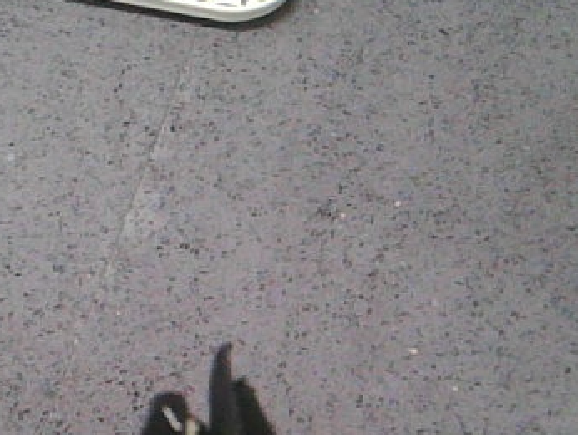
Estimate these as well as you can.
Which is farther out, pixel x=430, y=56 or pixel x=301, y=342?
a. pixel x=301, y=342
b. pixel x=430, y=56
b.
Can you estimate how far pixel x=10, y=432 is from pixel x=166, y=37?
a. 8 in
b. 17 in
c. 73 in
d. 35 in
a.
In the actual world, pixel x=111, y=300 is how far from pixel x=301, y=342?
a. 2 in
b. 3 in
b.
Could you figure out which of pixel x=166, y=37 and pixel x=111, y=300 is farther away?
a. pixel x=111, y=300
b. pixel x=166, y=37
b.
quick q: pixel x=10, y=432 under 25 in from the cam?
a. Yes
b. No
a.
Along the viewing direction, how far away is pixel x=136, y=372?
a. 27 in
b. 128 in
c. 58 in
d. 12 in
d.
